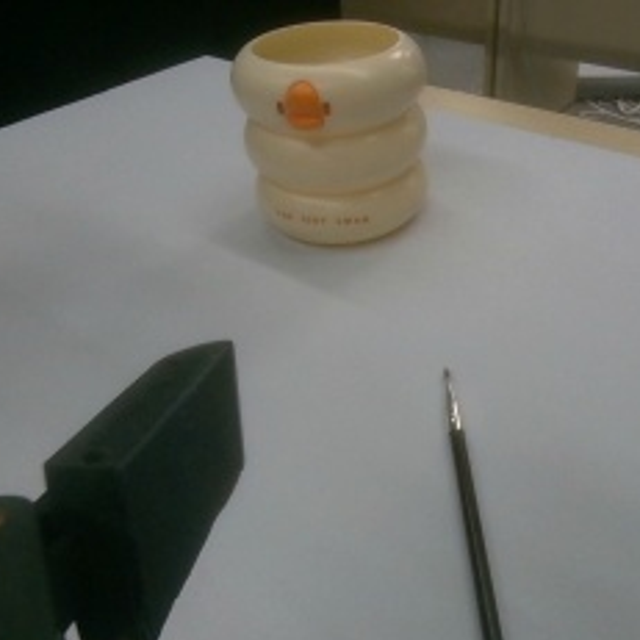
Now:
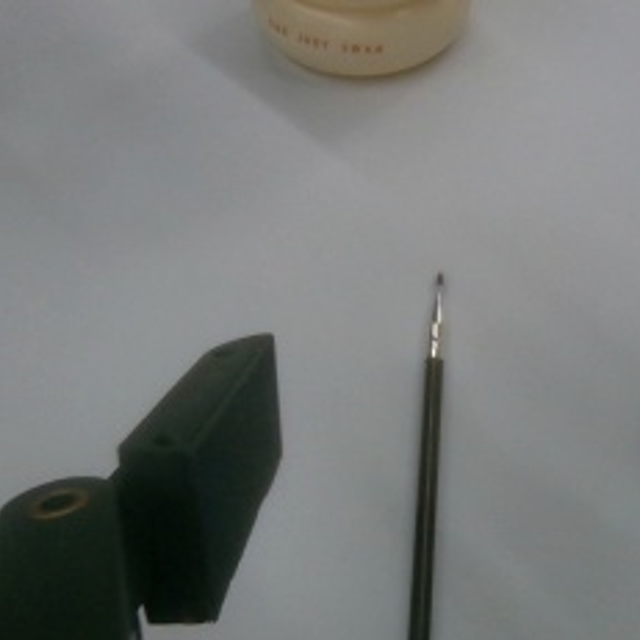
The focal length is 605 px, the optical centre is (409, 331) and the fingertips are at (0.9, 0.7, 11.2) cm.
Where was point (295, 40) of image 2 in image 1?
[298, 221]
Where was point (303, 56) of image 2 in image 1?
[305, 233]
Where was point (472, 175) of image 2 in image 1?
[456, 299]
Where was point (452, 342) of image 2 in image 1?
[468, 417]
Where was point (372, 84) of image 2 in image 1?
[362, 247]
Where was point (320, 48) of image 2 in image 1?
[319, 224]
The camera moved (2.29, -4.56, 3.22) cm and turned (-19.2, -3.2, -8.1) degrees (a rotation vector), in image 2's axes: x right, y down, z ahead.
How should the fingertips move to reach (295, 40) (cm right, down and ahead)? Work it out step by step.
Match in image 1: (298, 221)
Lens distortion: small
With the camera's turn undone = (298, 221) rotated by (19.2, 3.2, 8.1) degrees = (355, -24)
Parallax in y = -24 - 40 = -64 px
Pixels from centre = -24 - 331 = -355 px
Depth = (focal length * move down - pixels from centre * move ahead) / parallax = (605 * (-4.56) - (-355) * 3.22) / (-64) = (-2758.8 - (-1143.1)) / (-64) = -1615.7 / (-64) = 25.2 cm
Right of the camera = (x - centre x) * depth / focal length = (295 - 409) * 25.2 / 605 = -4.7 cm
Down from the camera = (y - centre y) * depth / focal length = (40 - 331) * 25.2 / 605 = -12.1 cm
From the fingertips = (right, down, depth) - fingertips = (-4.7, -12.1, 25.2) - (0.9, 0.7, 11.2) = (-5.6, -12.8, 14.0) cm
Between the fingers? no
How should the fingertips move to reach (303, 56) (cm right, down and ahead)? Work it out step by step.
Match in image 1: (305, 233)
Lens distortion: small
With the camera's turn undone = (305, 233) rotated by (19.2, 3.2, 8.1) degrees = (361, -7)
Parallax in y = -7 - 56 = -63 px
Pixels from centre = -7 - 331 = -338 px
Depth = (focal length * move down - pixels from centre * move ahead) / parallax = (605 * (-4.56) - (-338) * 3.22) / (-63) = (-2758.8 - (-1088.36)) / (-63) = -1670.44 / (-63) = 26.5 cm
Right of the camera = (x - centre x) * depth / focal length = (303 - 409) * 26.5 / 605 = -4.6 cm
Down from the camera = (y - centre y) * depth / focal length = (56 - 331) * 26.5 / 605 = -12.0 cm
From the fingertips = (right, down, depth) - fingertips = (-4.6, -12.0, 26.5) - (0.9, 0.7, 11.2) = (-5.5, -12.7, 15.3) cm
Between the fingers? no
